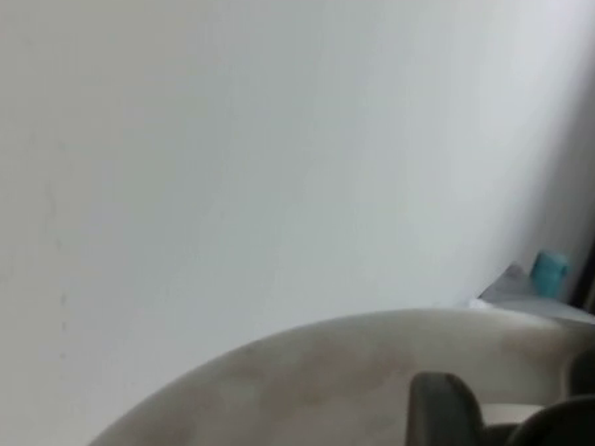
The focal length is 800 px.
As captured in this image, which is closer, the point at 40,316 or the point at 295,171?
the point at 40,316

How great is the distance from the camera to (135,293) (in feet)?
1.797

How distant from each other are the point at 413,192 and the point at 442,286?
0.259 m

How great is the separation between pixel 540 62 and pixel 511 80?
90 millimetres

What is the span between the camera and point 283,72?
58.8cm

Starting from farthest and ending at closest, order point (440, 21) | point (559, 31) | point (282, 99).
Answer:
1. point (559, 31)
2. point (440, 21)
3. point (282, 99)

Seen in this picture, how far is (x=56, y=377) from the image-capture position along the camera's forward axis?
52.2 centimetres

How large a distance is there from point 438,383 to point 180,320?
513 mm

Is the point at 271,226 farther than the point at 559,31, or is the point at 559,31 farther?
the point at 559,31

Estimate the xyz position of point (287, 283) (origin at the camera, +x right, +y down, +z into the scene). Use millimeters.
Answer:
(-9, 56, 727)

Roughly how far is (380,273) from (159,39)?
0.490 meters

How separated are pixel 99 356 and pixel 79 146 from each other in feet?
0.546

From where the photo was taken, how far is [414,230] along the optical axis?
93.4 cm

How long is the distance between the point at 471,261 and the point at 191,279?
65.7 cm

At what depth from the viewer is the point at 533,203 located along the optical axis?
4.311 feet

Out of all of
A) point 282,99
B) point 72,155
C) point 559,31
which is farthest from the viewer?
point 559,31

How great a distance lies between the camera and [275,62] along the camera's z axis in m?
0.576

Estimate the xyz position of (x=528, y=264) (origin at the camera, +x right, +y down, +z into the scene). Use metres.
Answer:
(0.414, 0.074, 1.458)

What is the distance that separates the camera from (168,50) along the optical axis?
482mm

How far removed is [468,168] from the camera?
998 mm

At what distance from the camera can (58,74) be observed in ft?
1.389

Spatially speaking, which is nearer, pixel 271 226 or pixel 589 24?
pixel 271 226

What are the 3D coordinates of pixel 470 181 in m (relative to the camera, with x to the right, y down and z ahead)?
(0.218, -0.052, 1.022)
